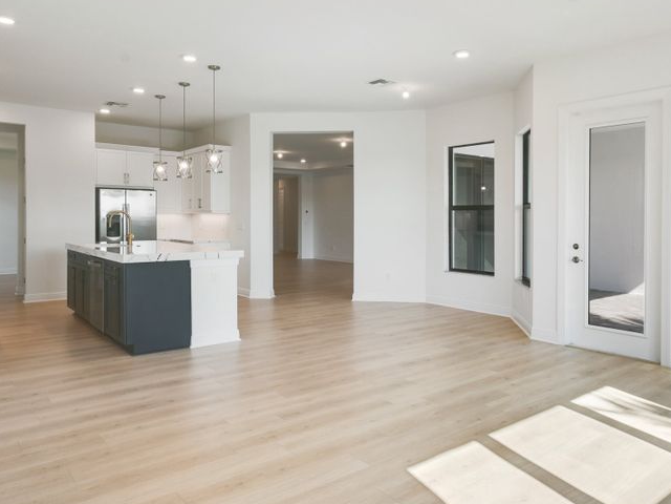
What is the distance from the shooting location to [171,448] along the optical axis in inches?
119

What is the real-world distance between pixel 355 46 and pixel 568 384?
3484mm

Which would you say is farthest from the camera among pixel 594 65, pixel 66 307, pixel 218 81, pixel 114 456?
pixel 66 307

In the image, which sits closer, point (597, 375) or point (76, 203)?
point (597, 375)

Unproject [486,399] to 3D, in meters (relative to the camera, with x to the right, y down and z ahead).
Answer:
(1.06, 1.02, 3.76)

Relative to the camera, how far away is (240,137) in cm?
855

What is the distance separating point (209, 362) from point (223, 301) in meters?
0.85

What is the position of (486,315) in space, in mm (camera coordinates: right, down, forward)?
(1959, 815, 6943)

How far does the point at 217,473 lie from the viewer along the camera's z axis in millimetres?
2717

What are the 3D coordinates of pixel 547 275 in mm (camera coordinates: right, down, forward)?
(2172, 239, 5466)

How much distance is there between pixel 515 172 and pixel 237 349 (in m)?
3.85

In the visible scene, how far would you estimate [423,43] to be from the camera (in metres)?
4.95

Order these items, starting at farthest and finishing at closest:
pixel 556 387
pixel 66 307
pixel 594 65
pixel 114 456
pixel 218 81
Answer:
pixel 66 307
pixel 218 81
pixel 594 65
pixel 556 387
pixel 114 456

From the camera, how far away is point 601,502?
2385mm

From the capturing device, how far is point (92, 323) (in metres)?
5.94

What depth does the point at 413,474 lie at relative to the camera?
2.67 m

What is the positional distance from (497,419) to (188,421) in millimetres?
1921

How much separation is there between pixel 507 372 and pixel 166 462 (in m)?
2.78

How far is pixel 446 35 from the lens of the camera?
15.5 ft

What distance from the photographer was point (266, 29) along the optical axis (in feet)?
15.3

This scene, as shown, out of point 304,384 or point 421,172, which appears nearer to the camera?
point 304,384

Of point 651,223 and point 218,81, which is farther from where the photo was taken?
point 218,81

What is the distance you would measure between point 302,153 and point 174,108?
535 centimetres
